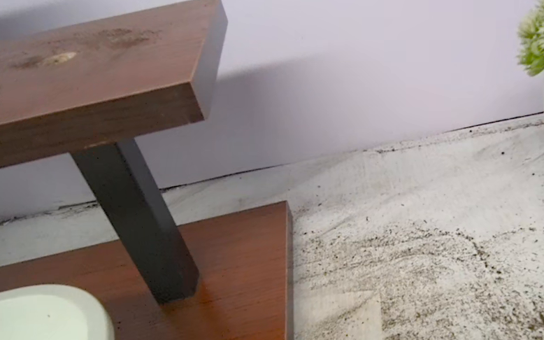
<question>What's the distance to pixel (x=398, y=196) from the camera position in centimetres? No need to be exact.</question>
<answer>39 centimetres from the camera.</answer>
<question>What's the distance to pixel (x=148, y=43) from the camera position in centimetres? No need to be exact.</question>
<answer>27 centimetres from the camera.</answer>
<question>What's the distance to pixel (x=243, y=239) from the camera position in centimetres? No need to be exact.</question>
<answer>38 centimetres from the camera.</answer>
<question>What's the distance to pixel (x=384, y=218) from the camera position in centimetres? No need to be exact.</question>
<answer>37 centimetres from the camera.</answer>
